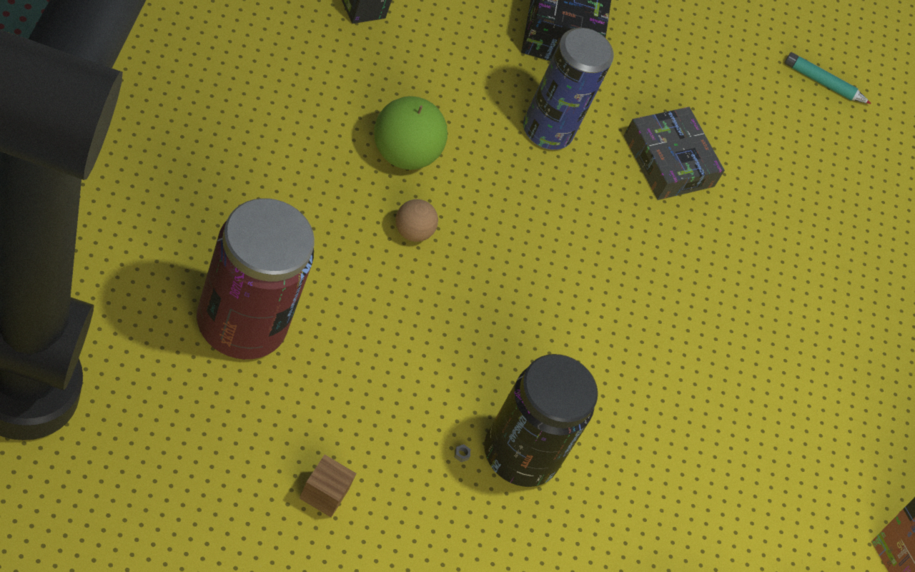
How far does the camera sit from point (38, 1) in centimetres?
275.0

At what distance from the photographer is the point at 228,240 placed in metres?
1.71

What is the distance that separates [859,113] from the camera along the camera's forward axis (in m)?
2.17

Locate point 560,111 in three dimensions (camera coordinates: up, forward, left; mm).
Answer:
(168, 1983, -99)

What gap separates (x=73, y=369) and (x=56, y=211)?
33.5 centimetres

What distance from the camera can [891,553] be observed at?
6.122ft

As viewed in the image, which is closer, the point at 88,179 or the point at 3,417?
the point at 3,417

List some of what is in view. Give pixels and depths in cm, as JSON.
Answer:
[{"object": "ball", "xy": [417, 220], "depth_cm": 190.8}, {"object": "can", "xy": [567, 88], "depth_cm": 195.5}]

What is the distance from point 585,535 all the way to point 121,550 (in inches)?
16.01

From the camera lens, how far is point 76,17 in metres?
1.32

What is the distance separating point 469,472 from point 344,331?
17.3 cm

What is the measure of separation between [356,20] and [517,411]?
0.50 m

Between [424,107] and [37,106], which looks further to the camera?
[424,107]

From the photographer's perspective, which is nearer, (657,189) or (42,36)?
(42,36)

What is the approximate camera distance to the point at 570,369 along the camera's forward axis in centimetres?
175.7

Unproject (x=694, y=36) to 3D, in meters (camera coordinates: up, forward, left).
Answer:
(0.262, 2.170, -0.249)

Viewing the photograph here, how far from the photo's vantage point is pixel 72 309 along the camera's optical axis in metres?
1.65

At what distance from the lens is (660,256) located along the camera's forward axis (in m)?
2.00
